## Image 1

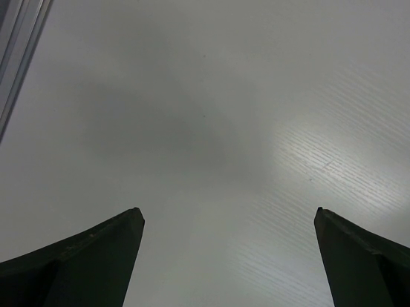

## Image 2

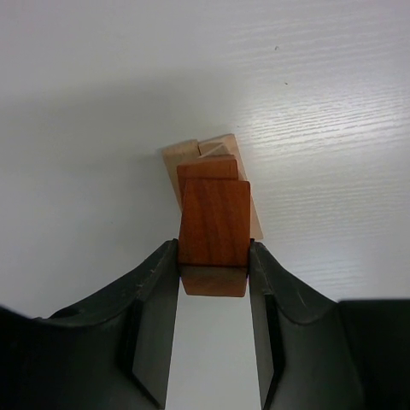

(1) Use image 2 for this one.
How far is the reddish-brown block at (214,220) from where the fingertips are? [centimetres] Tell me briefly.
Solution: About 1.4 cm straight-line.
